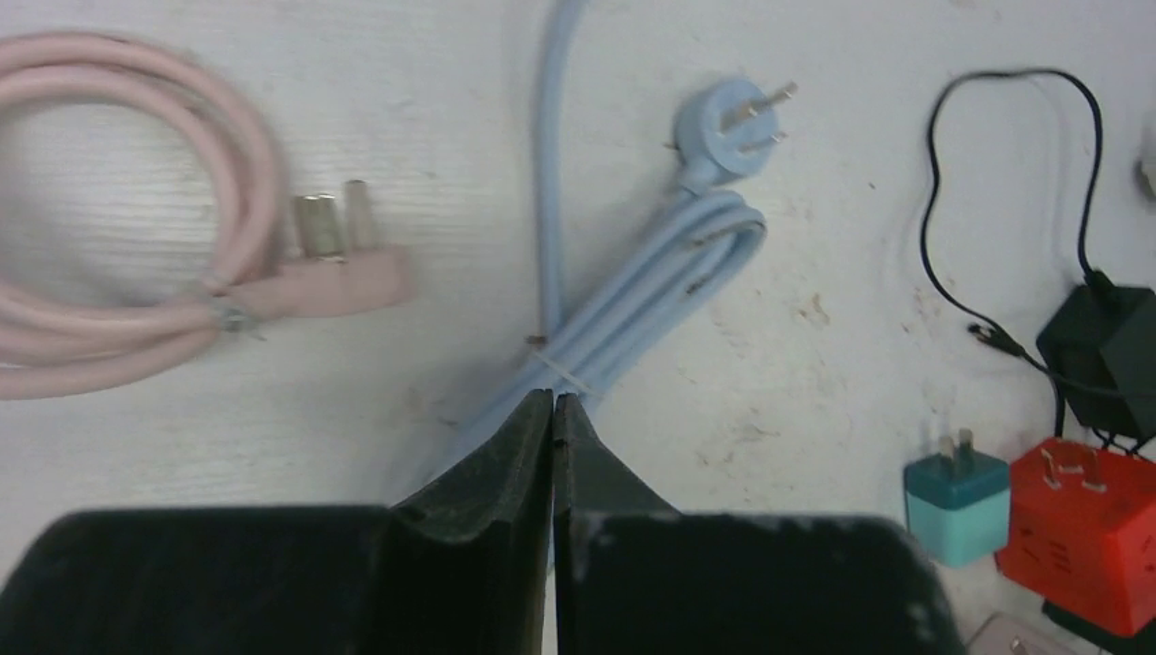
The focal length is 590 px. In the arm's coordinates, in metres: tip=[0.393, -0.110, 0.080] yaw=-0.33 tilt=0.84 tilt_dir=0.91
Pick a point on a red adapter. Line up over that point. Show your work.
Red adapter: at (1077, 556)
Going straight down, the gripper lands at: (496, 361)
Gap right in the image: about 0.261 m
Gap up in the image: about -0.096 m
Image right, in the arm's axes = (cos(yaw), sin(yaw)) = (cos(-0.33), sin(-0.33)) = (0.946, -0.324)
Image up, in the arm's axes = (-sin(yaw), cos(yaw)) = (0.324, 0.946)
Move = gap right * image right + gap up * image up = 0.261 * (0.946, -0.324) + (-0.096) * (0.324, 0.946) = (0.216, -0.175) m
Goal = tip + move = (0.393, -0.110) + (0.216, -0.175) = (0.609, -0.285) m
Length of the move = sqrt(0.216^2 + (-0.175)^2) = 0.278 m
Lined up to begin with (within 0.02 m)? 0.278 >= 0.02, so no
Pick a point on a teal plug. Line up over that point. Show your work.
Teal plug: at (957, 483)
Going straight down, the gripper lands at: (496, 361)
Gap right in the image: about 0.210 m
Gap up in the image: about -0.062 m
Image right, in the arm's axes = (cos(yaw), sin(yaw)) = (cos(-0.33), sin(-0.33)) = (0.946, -0.324)
Image up, in the arm's axes = (-sin(yaw), cos(yaw)) = (0.324, 0.946)
Move = gap right * image right + gap up * image up = 0.210 * (0.946, -0.324) + (-0.062) * (0.324, 0.946) = (0.179, -0.127) m
Goal = tip + move = (0.393, -0.110) + (0.179, -0.127) = (0.572, -0.237) m
Length of the move = sqrt(0.179^2 + (-0.127)^2) = 0.219 m
Lined up to begin with (within 0.02 m)? 0.219 >= 0.02, so no
